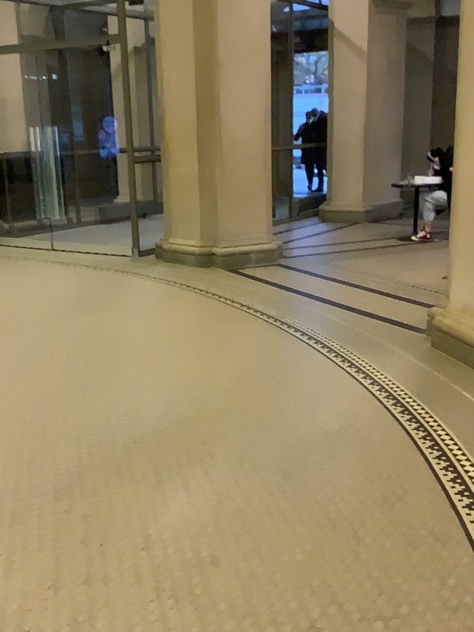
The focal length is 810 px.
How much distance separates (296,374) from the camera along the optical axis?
4.91 m

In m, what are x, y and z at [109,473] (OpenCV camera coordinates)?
(-0.57, 0.71, 3.61)

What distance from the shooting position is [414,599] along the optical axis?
8.54 feet

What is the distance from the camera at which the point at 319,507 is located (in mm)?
3249

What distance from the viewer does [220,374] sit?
4.93 meters

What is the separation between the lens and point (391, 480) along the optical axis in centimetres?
347

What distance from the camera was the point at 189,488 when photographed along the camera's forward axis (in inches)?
136

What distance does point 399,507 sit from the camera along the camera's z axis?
322 centimetres

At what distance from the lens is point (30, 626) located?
2.49 metres

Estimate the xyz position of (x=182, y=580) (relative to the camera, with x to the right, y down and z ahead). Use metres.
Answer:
(-0.19, 0.91, 2.74)

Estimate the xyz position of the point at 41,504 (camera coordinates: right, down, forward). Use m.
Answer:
(-0.81, 0.78, 3.31)

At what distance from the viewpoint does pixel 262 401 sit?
4488 millimetres
